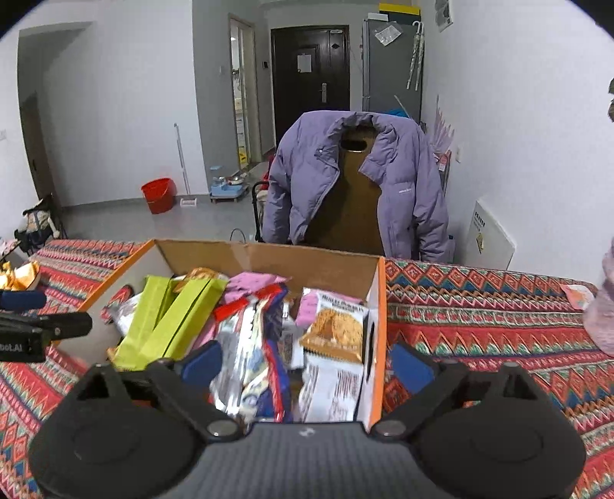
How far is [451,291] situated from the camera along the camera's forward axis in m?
0.372

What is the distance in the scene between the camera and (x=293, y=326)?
0.301 m

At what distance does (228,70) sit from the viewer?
8.028 ft

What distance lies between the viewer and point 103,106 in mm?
2046

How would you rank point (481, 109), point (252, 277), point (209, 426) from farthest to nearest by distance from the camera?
1. point (481, 109)
2. point (252, 277)
3. point (209, 426)

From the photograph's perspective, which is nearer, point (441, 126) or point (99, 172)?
point (441, 126)

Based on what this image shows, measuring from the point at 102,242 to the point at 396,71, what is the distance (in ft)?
8.680

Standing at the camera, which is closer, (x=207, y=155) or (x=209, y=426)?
(x=209, y=426)

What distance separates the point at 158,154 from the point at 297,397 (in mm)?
2945

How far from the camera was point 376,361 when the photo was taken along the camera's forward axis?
0.669 feet

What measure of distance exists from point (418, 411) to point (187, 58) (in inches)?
110.45

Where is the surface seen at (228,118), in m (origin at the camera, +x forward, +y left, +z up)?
(2.702, 0.890, 1.749)

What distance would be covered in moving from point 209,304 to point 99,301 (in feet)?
0.491

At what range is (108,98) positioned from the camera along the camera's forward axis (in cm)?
199.6

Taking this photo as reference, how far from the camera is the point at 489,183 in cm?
98.4

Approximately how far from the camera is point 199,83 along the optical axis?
199.7 centimetres

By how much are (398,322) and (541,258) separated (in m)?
0.646

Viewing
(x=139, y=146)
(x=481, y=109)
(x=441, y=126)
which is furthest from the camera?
(x=139, y=146)

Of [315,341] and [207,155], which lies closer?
[315,341]

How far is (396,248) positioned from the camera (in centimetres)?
92.9

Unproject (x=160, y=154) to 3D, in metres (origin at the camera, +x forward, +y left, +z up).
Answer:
(2.386, 1.488, 1.226)

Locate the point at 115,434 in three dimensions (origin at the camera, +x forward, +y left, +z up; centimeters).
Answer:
(4.4, 4.2, -3.4)

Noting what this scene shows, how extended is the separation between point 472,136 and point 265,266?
4.411 feet
